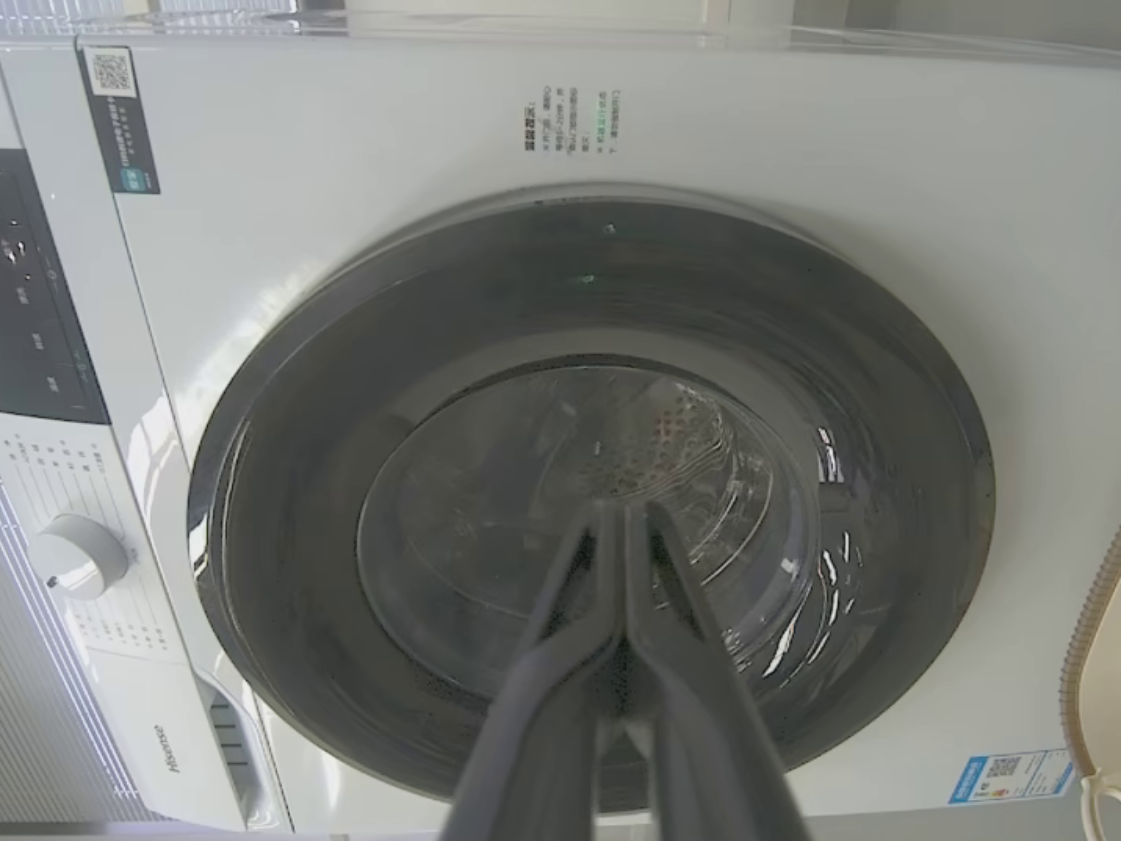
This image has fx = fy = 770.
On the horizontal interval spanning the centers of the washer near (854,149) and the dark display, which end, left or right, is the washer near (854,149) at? right
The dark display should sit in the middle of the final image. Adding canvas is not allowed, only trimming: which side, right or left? right
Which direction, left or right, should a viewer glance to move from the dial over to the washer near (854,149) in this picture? right
